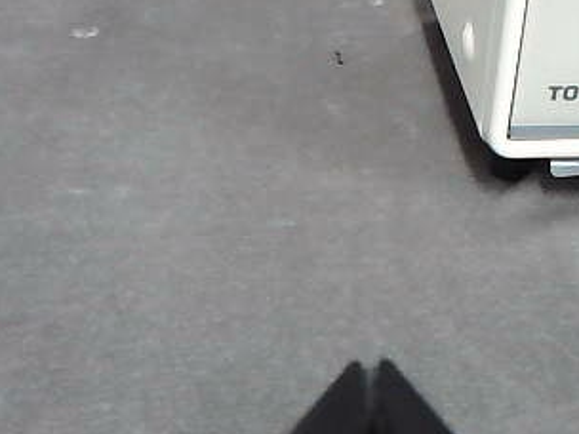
Relative to the spot at pixel (x=258, y=433), the spot at pixel (x=442, y=217) is further back by 8.4 centimetres.
The spot at pixel (x=174, y=324) lies at a distance from the spot at pixel (x=501, y=179) of about 15.8 centimetres.
Seen from the camera, the spot at pixel (x=174, y=324) lies at a depth of 30.8 centimetres.
The image puts the spot at pixel (x=59, y=117) at a depth of 42.8 centimetres.
The distance separating the spot at pixel (x=258, y=433) and the spot at pixel (x=128, y=111) is roughly 21.4 centimetres.
Looking at the spot at pixel (x=128, y=111) and the spot at pixel (x=501, y=179), what sits nearer the lens is the spot at pixel (x=501, y=179).
The range from the camera to the spot at pixel (x=94, y=56) is 48.1 centimetres.
In the real scene, the spot at pixel (x=442, y=217) and the spot at pixel (x=94, y=56) are separated by 23.0 centimetres, point to point.
